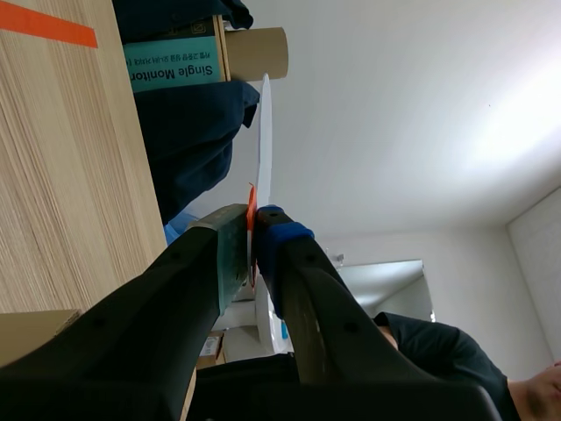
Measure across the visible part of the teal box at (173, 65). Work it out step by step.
True size ≈ 6.4 cm
Endpoints: (170, 39), (176, 86)
Apparent size = sqrt((176 - 170)^2 + (86 - 39)^2) = 47 px
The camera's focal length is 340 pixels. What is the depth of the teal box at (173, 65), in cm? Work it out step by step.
Distance from the camera = focal length * true size / apparent size = 340 * 6.4 / 47 = 46.3 cm
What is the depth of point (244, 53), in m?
0.535
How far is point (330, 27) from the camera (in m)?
0.943
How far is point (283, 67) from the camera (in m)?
0.558
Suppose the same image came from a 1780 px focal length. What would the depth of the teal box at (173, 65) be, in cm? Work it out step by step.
Distance from the camera = focal length * true size / apparent size = 1780 * 6.4 / 47 = 242.4 cm
